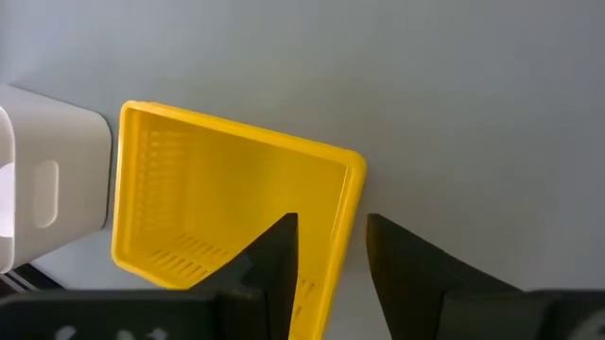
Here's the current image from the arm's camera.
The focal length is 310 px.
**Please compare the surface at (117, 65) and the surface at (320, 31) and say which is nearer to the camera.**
The surface at (320, 31)

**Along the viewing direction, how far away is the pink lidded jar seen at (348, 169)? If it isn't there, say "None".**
None

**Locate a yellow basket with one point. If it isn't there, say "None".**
(227, 204)

